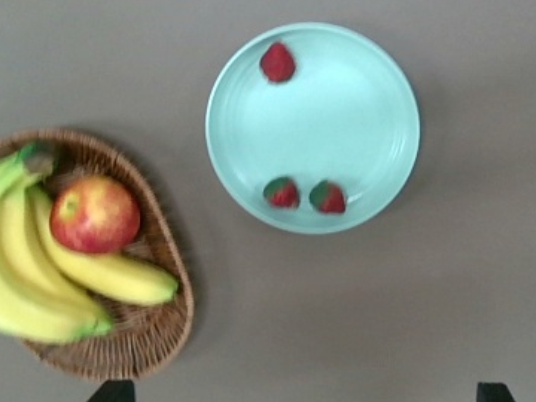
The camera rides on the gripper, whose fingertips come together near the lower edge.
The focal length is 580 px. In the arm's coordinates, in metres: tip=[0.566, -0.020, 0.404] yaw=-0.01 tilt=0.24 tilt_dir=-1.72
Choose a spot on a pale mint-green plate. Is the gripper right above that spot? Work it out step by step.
Pale mint-green plate: pixel (341, 124)
Where the gripper would land: (346, 105)
Error right in the picture ≈ -0.005 m
Error up in the picture ≈ -0.018 m
Picture right, in the arm's axes = (cos(yaw), sin(yaw)) = (cos(-0.01), sin(-0.01)) = (1.000, -0.010)
Picture up, in the arm's axes = (-sin(yaw), cos(yaw)) = (0.010, 1.000)
Move = error right × picture right + error up × picture up = -0.005 × (1.000, -0.010) + (-0.018) × (0.010, 1.000) = (-0.005, -0.018) m
New position = tip + move = (0.566, -0.020) + (-0.005, -0.018) = (0.561, -0.038) m
Length of the move = √((-0.005)² + (-0.018)²) = 0.019 m
Lined up (within 0.02 m)? 0.019 < 0.02, so yes
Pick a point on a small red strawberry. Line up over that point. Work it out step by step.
Small red strawberry: pixel (277, 64)
Where the gripper would land: (346, 105)
Error right in the picture ≈ -0.060 m
Error up in the picture ≈ 0.042 m
Picture right, in the arm's axes = (cos(yaw), sin(yaw)) = (cos(-0.01), sin(-0.01)) = (1.000, -0.010)
Picture up, in the arm's axes = (-sin(yaw), cos(yaw)) = (0.010, 1.000)
Move = error right × picture right + error up × picture up = -0.060 × (1.000, -0.010) + 0.042 × (0.010, 1.000) = (-0.060, 0.043) m
New position = tip + move = (0.566, -0.020) + (-0.060, 0.043) = (0.506, 0.023) m
Length of the move = √((-0.060)² + 0.043²) = 0.074 m
Lined up already (within 0.02 m)? 0.074 ≥ 0.02, so no
